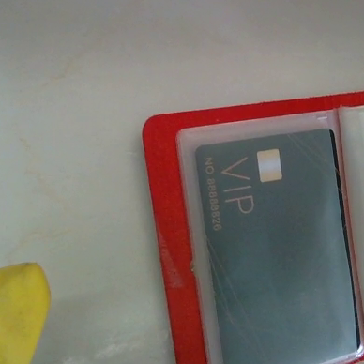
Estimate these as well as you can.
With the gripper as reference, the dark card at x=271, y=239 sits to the right.
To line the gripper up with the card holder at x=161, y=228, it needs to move 23 millimeters to the left.
